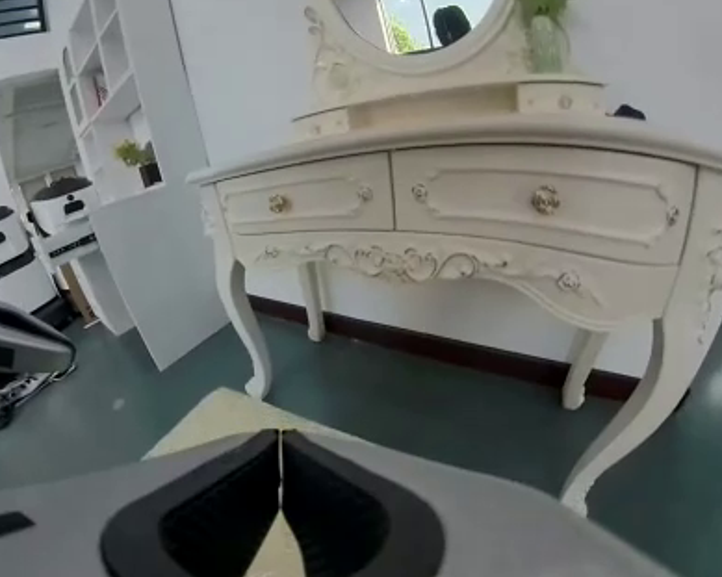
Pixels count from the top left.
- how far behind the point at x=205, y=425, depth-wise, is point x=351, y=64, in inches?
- 12.0 inches
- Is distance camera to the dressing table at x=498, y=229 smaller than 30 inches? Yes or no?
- yes
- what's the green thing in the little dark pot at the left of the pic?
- a small plant
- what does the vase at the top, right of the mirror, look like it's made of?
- glass or clear plastic
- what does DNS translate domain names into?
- IP addresses
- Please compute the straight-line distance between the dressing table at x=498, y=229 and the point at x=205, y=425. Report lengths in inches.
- 19.4 inches
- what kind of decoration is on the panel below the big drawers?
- It has carved scrollwork with curls and floral shapes.
